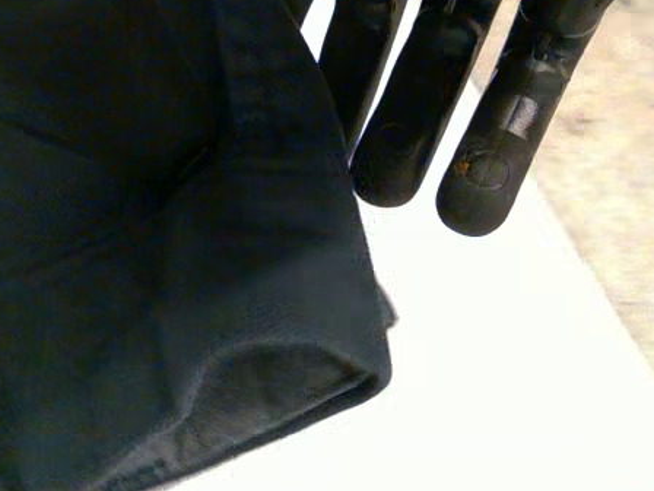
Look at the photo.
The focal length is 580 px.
Farther one, the surface at (526, 430) or the surface at (467, 488)? -> surface at (526, 430)
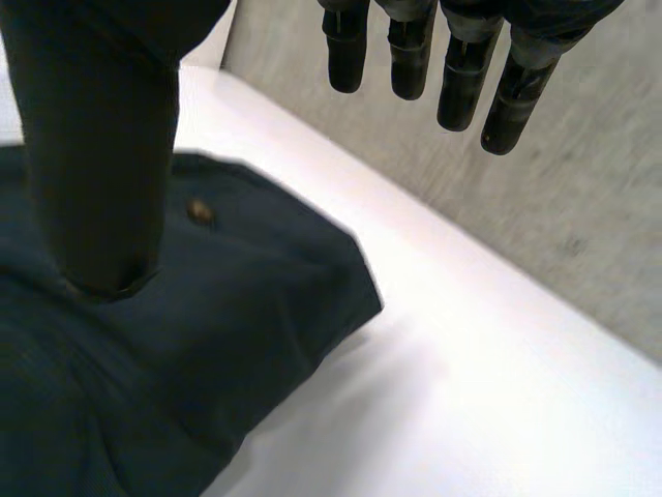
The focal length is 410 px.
Farther one, the surface at (455, 201) or the surface at (361, 303)? -> surface at (455, 201)
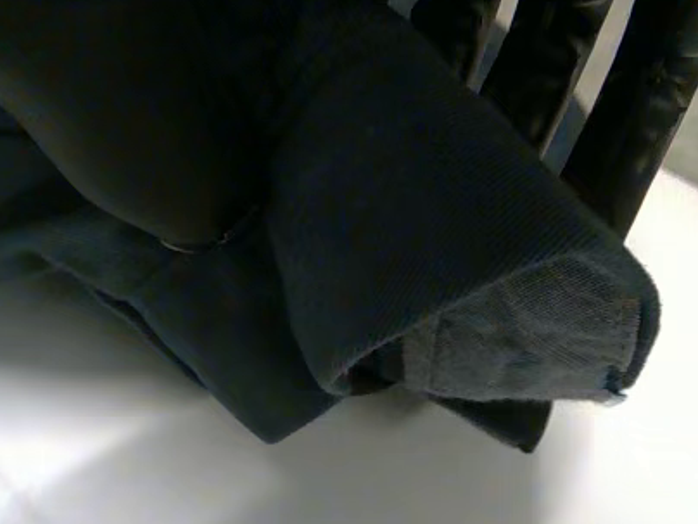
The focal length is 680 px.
Farther one, the surface at (339, 434) or the surface at (667, 457)? -> surface at (667, 457)
